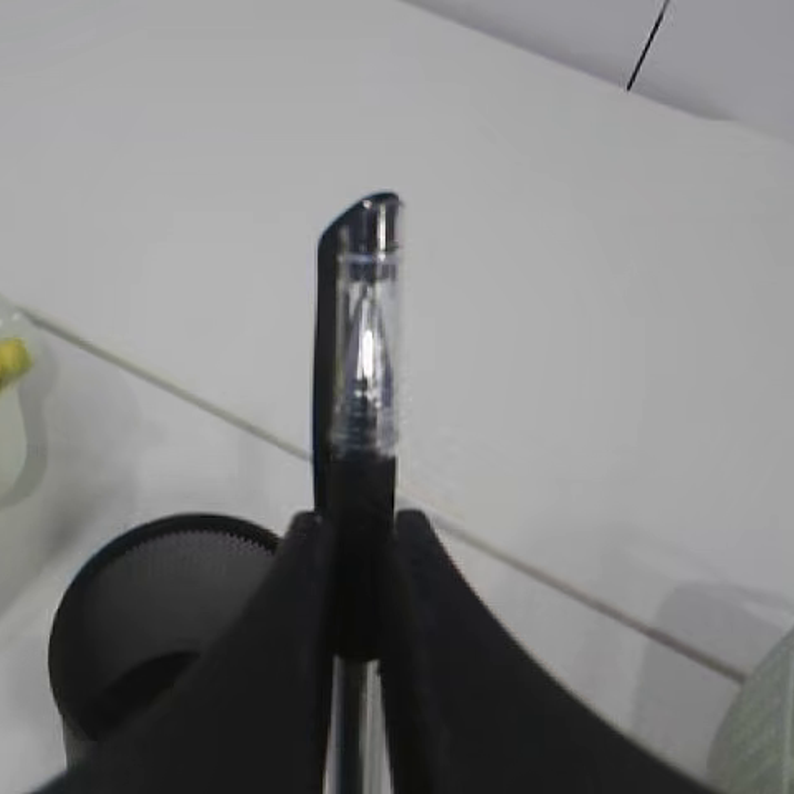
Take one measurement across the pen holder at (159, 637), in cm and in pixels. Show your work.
Actual size ≈ 7.4 cm
Edges: (55, 701), (230, 516)
Size in pixels = √((230 - 55)² + (701 - 516)²) = 255 px
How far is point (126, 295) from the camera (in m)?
0.484
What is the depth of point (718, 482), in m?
0.465
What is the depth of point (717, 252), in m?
0.633
